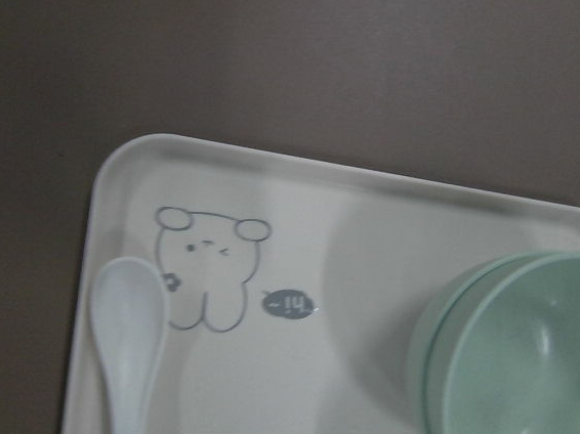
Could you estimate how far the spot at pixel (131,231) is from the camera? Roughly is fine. 24 cm.
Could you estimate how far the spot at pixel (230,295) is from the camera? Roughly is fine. 25 cm.
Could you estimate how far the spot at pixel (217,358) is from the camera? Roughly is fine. 25 cm.
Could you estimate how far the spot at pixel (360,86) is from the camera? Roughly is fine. 27 cm.
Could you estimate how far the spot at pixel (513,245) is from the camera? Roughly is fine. 28 cm.
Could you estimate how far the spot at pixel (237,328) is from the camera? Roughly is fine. 25 cm.
